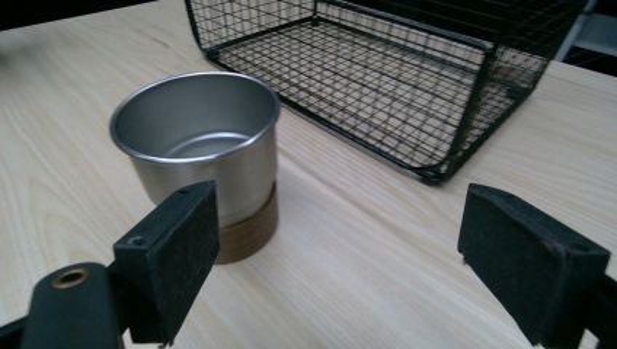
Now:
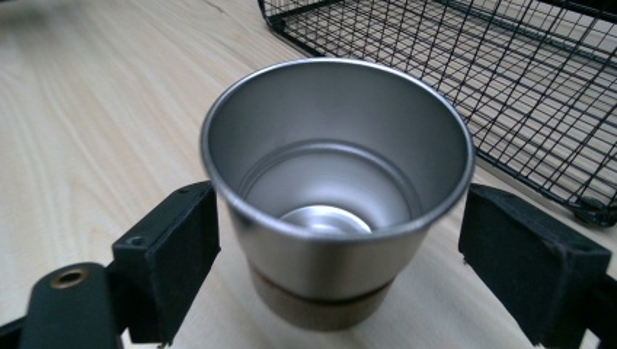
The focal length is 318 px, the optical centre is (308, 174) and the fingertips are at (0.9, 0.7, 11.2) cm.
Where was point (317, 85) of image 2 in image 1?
[204, 90]
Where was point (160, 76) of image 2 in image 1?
[109, 100]
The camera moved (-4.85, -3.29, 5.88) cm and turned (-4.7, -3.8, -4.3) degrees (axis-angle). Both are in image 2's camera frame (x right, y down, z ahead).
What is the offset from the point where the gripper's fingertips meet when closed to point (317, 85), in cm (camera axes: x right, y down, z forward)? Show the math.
Same point in image 1: (204, 90)
Lens distortion: small
Without the rotation = (204, 90) rotated by (4.7, 3.8, 4.3) degrees = (232, 56)
Parallax in x = 232 - 317 = -85 px
Pixels from centre = 232 - 308 = -76 px
Depth = (focal length × move right - pixels from centre × move ahead) / parallax = (318 × (-4.85) - (-76) × 5.88) / (-85) = (-1542.3 - (-446.88)) / (-85) = -1095.42 / (-85) = 12.9 cm
Right of the camera = (x - centre x) × depth / focal length = (317 - 308) × 12.9 / 318 = 0.4 cm
Down from the camera = (y - centre y) × depth / focal length = (85 - 174) × 12.9 / 318 = -3.6 cm
Offset = (right, down, depth) - fingertips = (0.4, -3.6, 12.9) - (0.9, 0.7, 11.2) = (-0.5, -4.3, 1.7) cm
Would closing now pinch that exact spot? no
